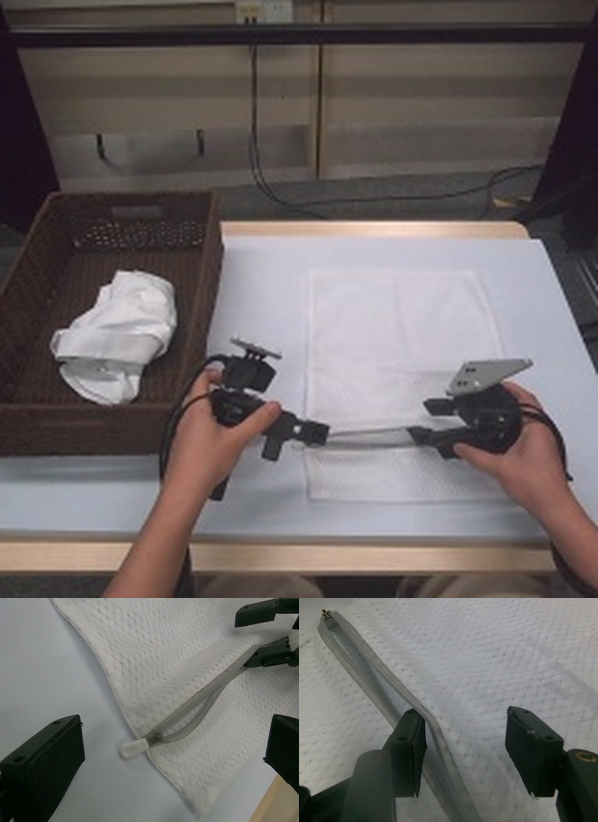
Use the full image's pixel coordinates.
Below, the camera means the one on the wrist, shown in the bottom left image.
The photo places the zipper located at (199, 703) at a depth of 18 centimetres.
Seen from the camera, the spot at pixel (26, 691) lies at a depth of 12 centimetres.
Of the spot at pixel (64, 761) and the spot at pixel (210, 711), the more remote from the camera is the spot at pixel (210, 711).
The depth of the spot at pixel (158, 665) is 17 centimetres.
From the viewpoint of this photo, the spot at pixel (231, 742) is 19 centimetres away.
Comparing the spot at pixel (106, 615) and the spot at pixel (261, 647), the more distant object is the spot at pixel (261, 647).
